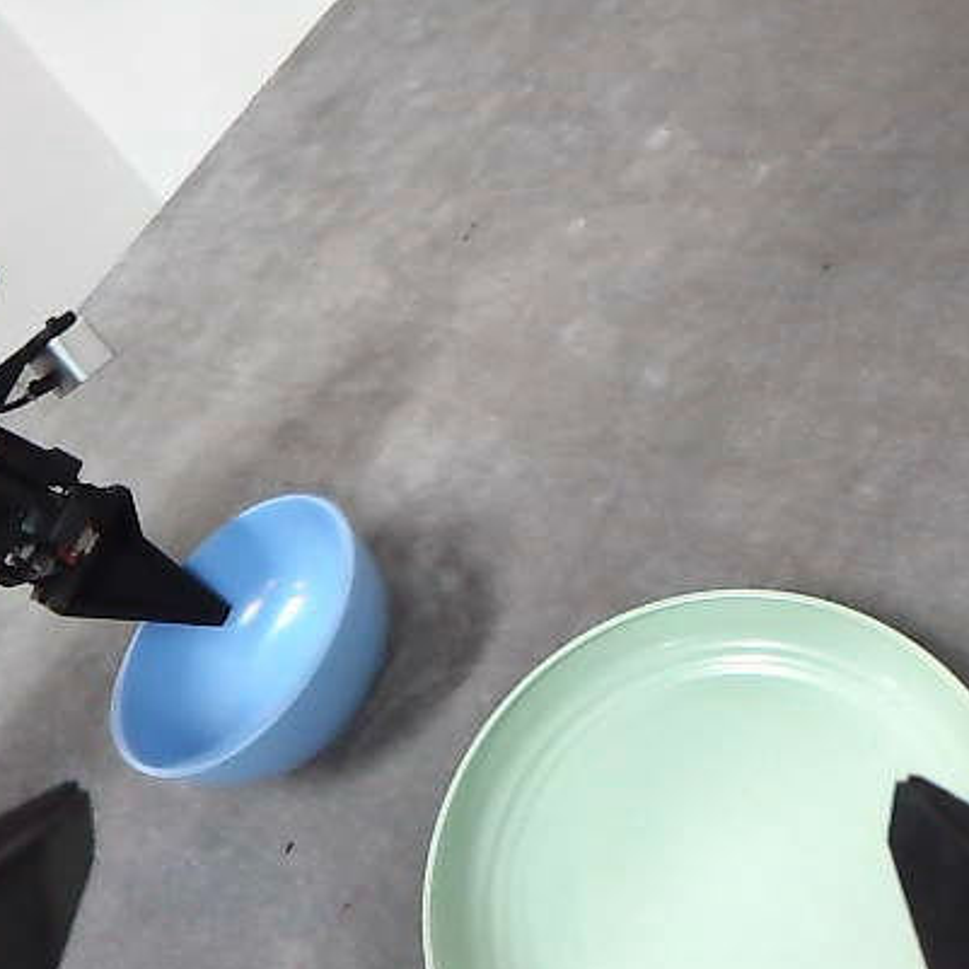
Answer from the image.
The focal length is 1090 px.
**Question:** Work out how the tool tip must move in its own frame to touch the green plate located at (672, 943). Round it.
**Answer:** 2 inches to the right, 7 inches down and 7 inches forward to reach the green plate.

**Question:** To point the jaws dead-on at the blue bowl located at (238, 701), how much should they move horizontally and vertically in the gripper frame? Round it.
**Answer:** In the end effector's frame, pointing the fingers straight at the blue bowl located at (238, 701) calls for a shift of 5 inches to the left and 7 inches down.

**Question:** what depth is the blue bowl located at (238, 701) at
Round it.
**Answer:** I'd say 20 inches.

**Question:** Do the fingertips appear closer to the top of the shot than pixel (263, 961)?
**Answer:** Yes.

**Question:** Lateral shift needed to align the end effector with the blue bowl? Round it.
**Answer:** For the blue bowl: 5 inches to the left.

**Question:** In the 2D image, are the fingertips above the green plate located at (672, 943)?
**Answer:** Yes.

